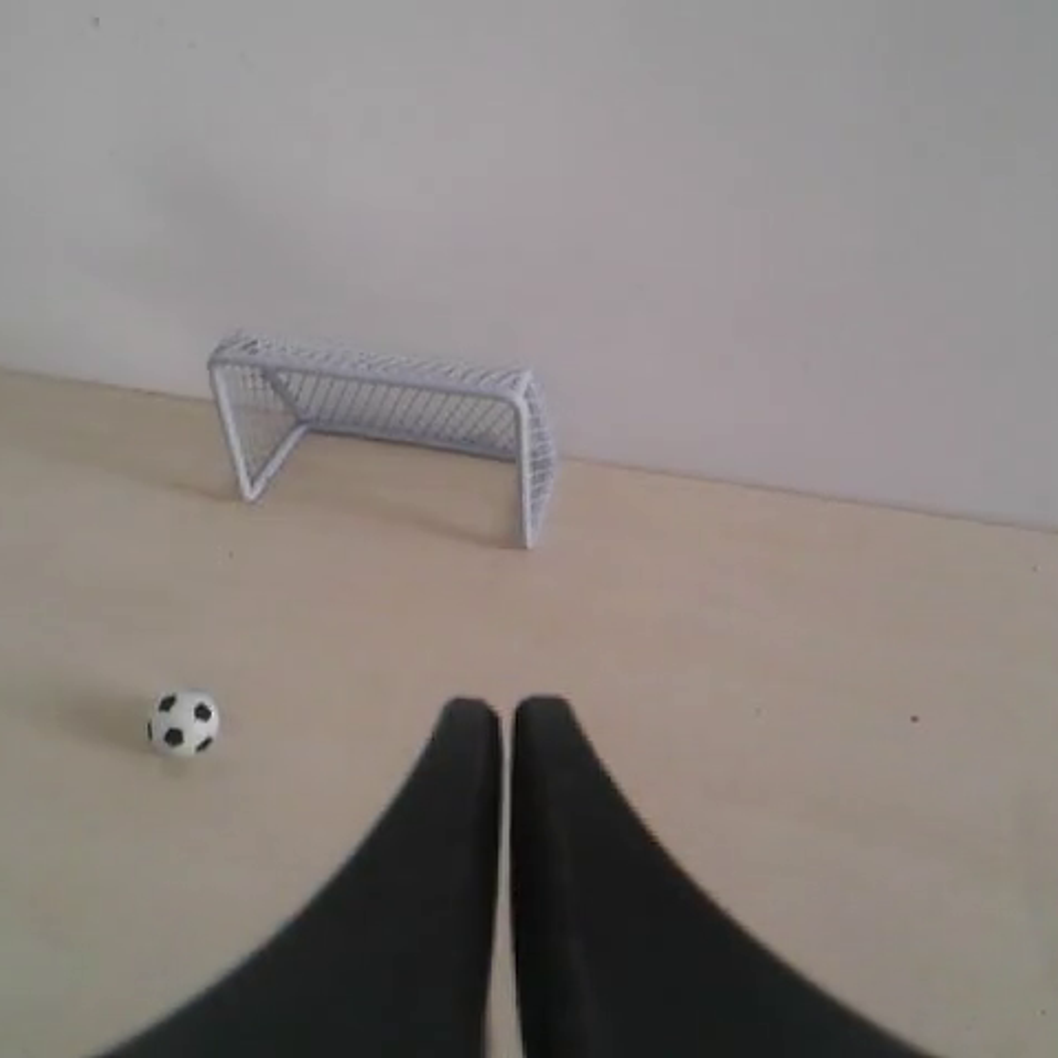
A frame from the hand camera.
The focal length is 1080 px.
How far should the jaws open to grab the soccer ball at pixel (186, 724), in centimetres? 3.5 centimetres
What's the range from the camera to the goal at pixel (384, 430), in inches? 30.3 inches
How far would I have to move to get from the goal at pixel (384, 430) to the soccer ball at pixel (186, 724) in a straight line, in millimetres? 275 millimetres
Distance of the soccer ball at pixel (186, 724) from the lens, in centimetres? 55.8 centimetres
